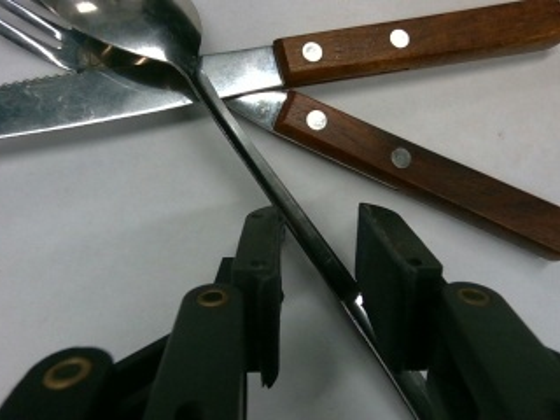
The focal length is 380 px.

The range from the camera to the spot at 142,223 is 10.7 centimeters.
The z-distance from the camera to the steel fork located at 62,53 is 10.7 centimeters.
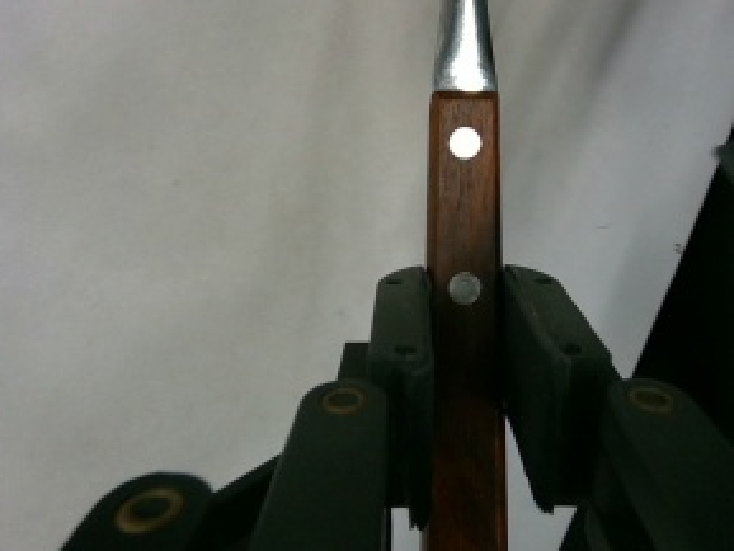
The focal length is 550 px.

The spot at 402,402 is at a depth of 7.0 centimeters.
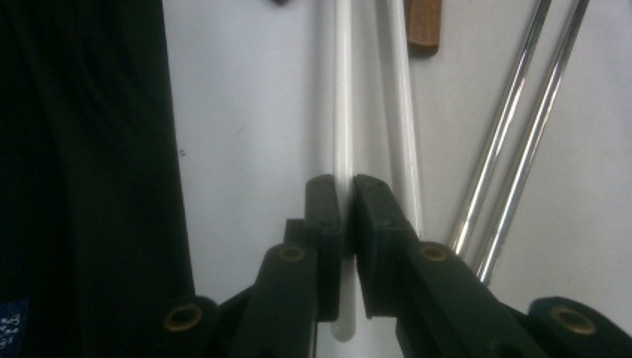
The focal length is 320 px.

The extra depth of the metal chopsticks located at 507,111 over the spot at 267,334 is 9.3 centimeters.
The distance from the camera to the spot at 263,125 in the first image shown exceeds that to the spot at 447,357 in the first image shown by 4.3 centimeters.
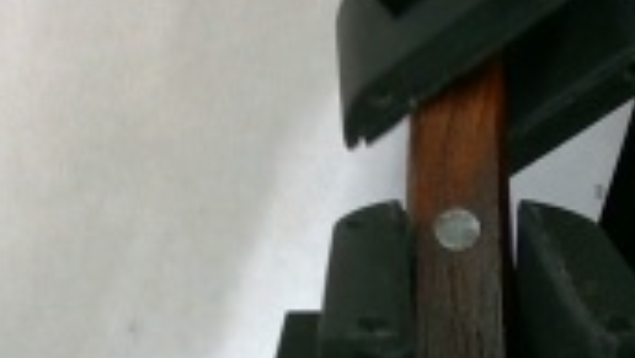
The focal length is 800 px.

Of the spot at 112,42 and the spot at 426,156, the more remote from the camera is the spot at 112,42.
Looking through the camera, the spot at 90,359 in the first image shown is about 5.6 centimeters away.
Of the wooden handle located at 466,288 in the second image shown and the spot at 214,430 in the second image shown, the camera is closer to the wooden handle located at 466,288 in the second image shown.
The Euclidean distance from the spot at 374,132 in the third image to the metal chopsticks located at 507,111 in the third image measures 6.1 centimeters.
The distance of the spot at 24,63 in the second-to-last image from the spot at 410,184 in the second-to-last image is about 22.0 centimeters.
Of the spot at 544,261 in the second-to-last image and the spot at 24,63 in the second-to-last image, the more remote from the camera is the spot at 24,63 in the second-to-last image.
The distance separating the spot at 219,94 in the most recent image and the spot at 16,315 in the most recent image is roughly 5.9 centimeters.
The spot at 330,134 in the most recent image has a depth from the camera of 17.2 centimeters.
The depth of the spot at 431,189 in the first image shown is 10.8 centimeters.
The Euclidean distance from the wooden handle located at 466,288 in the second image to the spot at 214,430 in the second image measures 9.3 centimeters.
